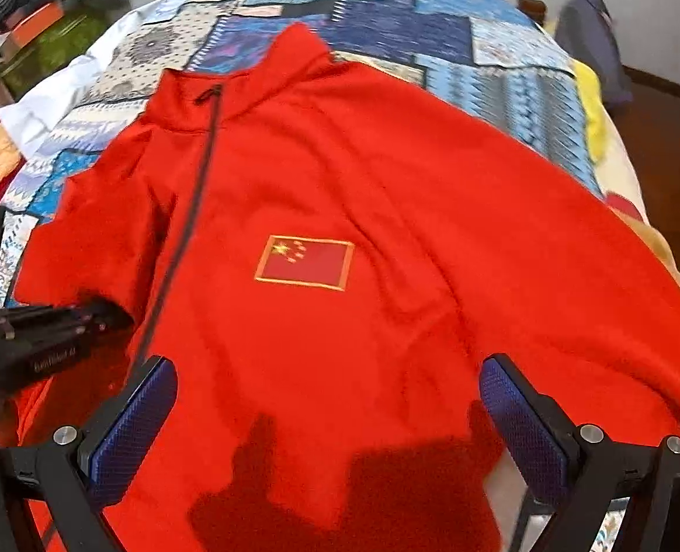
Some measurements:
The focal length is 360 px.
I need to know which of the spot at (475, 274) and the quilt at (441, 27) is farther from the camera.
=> quilt at (441, 27)
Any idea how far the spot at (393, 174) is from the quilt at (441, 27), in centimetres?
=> 29.3
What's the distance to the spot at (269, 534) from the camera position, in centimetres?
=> 14.0
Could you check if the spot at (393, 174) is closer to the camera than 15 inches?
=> Yes
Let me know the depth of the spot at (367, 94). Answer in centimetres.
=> 27.1
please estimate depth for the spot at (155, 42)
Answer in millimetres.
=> 477
